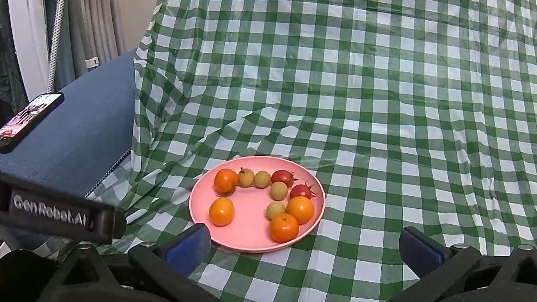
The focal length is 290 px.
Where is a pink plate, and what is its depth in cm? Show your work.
Pixel: (246, 232)
Endpoints: (189, 204), (324, 204)
Size in pixels = 324 - 189 = 135 px
Real size ≈ 19.5 cm
Depth = focal length * real size / size in pixels = 290 * 19.5 / 135 = 41.9 cm
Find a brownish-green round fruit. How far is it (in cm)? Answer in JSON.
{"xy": [279, 190], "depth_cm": 43.5}
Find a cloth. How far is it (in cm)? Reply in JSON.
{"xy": [445, 93], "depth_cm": 61.8}
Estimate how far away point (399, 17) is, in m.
0.63
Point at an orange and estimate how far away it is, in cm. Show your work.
Pixel: (300, 208)
Endpoints: (290, 199), (311, 217)
Size in pixels = sqrt((311 - 290)^2 + (217 - 199)^2) = 28 px
Real size ≈ 3.8 cm
Depth = focal length * real size / size in pixels = 290 * 3.8 / 28 = 39.4 cm
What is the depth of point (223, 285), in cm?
31.6
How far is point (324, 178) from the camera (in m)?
0.49
